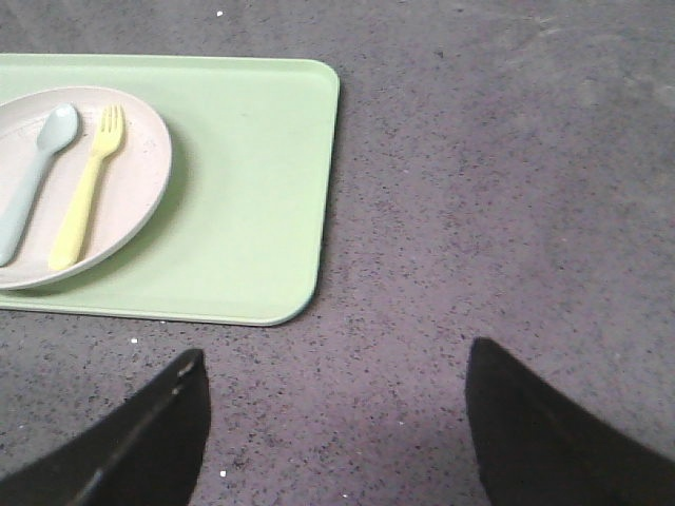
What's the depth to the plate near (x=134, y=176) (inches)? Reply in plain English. 16.3 inches or so.
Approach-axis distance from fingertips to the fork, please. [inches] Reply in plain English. 9.8 inches ahead.
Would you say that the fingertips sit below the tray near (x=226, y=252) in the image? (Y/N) Y.
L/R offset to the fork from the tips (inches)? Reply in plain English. 7.7 inches to the left or so.
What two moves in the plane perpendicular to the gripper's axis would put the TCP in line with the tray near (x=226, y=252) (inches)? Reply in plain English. To center the tray near (x=226, y=252) on the tool axis, the gripper moves 3.3 inches to the left and 2.8 inches down.
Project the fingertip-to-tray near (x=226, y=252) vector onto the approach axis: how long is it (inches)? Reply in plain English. 10.0 inches.
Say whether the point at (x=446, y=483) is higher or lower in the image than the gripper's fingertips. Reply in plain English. In the image, the point at (x=446, y=483) appears lower than the gripper's fingertips.
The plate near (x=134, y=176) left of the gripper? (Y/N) Y
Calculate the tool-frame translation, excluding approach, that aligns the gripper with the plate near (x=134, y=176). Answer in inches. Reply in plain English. Shift 6.5 inches to the left and 1.1 inches down.
